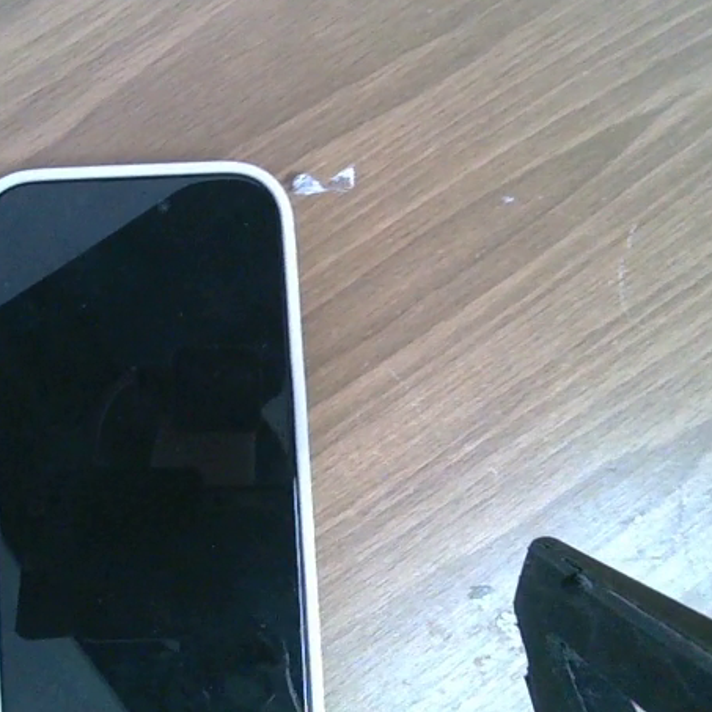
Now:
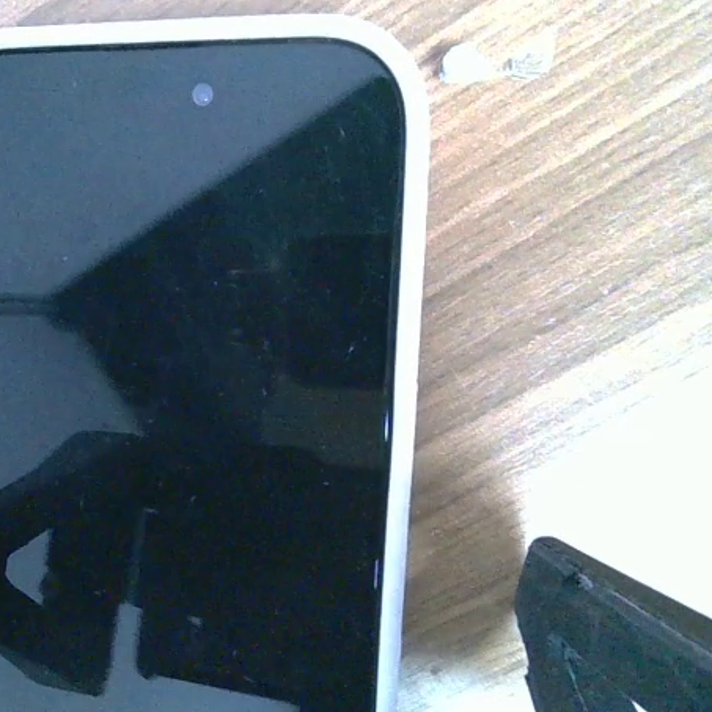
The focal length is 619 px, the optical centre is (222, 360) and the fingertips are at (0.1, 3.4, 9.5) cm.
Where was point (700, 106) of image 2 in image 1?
[436, 206]
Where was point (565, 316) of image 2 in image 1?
[378, 329]
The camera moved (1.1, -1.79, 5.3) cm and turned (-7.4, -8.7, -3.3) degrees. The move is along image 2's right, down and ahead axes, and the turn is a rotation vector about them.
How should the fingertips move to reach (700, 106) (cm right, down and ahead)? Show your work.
In image 1: (436, 206)
Lens distortion: small
Corrected for the turn = (436, 206) rotated by (7.4, 8.7, 3.3) degrees = (572, 120)
Parallax in x = 572 − 700 = -128 px
Pixels from centre = 572 − 222 = 350 px
Depth = (focal length × move right − pixels from centre × move ahead) ÷ parallax = (619 × 1.1 − 350 × 5.3) ÷ (-128) = (680.9 − 1855) ÷ (-128) = -1174.1 ÷ (-128) = 9.2 cm
Right of the camera = (x − centre x) × depth ÷ focal length = (700 − 222) × 9.2 ÷ 619 = 7.1 cm
Down from the camera = (y − centre y) × depth ÷ focal length = (106 − 360) × 9.2 ÷ 619 = -3.8 cm
Offset = (right, down, depth) − fingertips = (7.1, -3.8, 9.2) − (0.1, 3.4, 9.5) = (7.0, -7.2, -0.3) cm
Would closing now pinch that exact spot? no
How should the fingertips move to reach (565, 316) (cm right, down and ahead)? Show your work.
In image 1: (378, 329)
Lens distortion: small
Corrected for the turn = (378, 329) rotated by (7.4, 8.7, 3.3) degrees = (490, 257)
Parallax in x = 490 − 565 = -75 px
Pixels from centre = 490 − 222 = 268 px
Depth = (focal length × move right − pixels from centre × move ahead) ÷ parallax = (619 × 1.1 − 268 × 5.3) ÷ (-75) = (680.9 − 1420.4) ÷ (-75) = -739.5 ÷ (-75) = 9.9 cm
Right of the camera = (x − centre x) × depth ÷ focal length = (565 − 222) × 9.9 ÷ 619 = 5.5 cm
Down from the camera = (y − centre y) × depth ÷ focal length = (316 − 360) × 9.9 ÷ 619 = -0.7 cm
Offset = (right, down, depth) − fingertips = (5.5, -0.7, 9.9) − (0.1, 3.4, 9.5) = (5.4, -4.1, 0.4) cm
Would closing now pinch that exact spot? no
